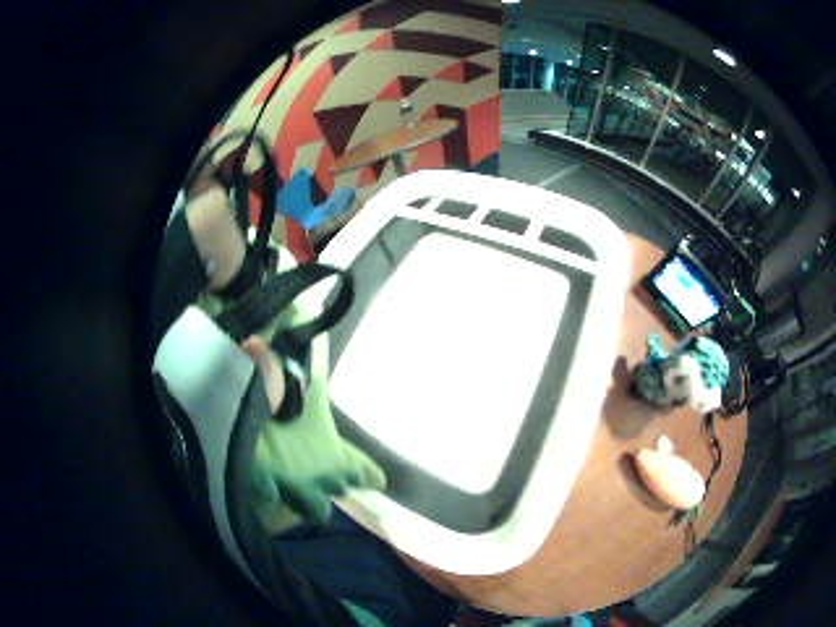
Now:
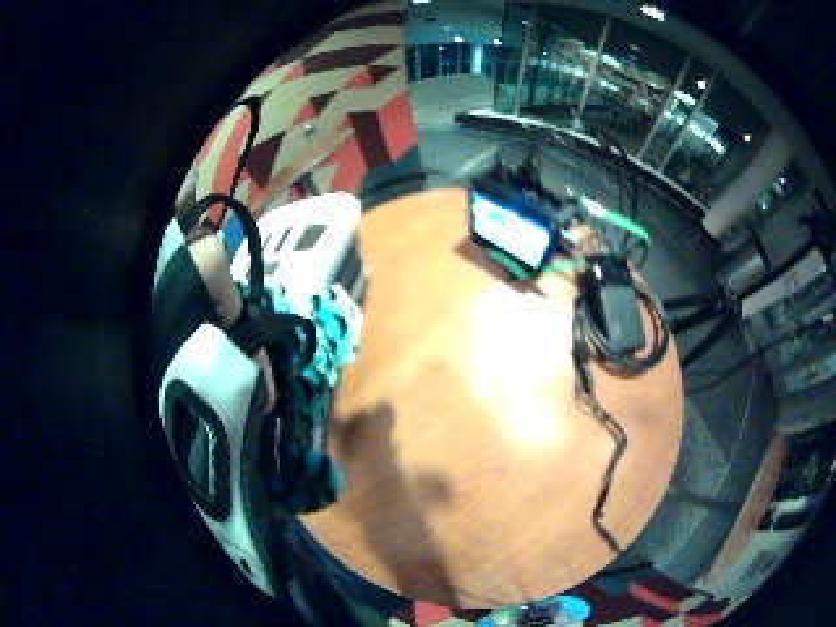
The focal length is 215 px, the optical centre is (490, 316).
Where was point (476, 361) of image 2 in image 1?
hidden
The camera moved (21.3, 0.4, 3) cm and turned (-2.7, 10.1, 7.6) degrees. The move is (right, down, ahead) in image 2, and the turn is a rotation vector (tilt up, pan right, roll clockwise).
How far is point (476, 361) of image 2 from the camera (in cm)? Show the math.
In image 1: hidden, so can't triangulate
Depth by eye ≈ 26.0 cm
